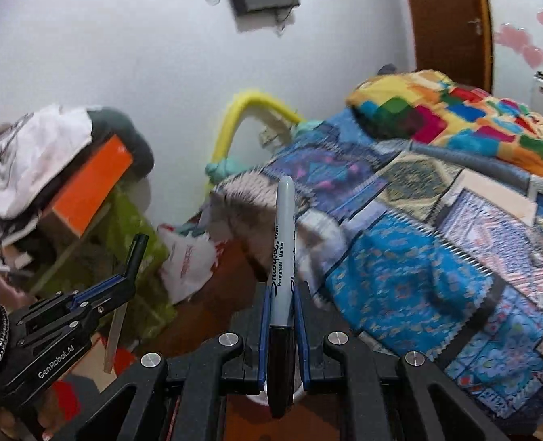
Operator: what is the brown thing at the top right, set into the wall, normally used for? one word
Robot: entry
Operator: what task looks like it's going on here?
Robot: it's not clear, but the gripper may be being moved around to handle things in a messy room.
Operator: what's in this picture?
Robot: a gripper with long fingers is held out in a cluttered room, with a bed or similar surface covered in colourful patterned fabrics on the right and assorted items piled along the wall on the left.
Operator: How much farther from the viewer is the point at (282, 84) than the point at (283, 269)?
Robot: The point at (282, 84) sits 115 cm further back.
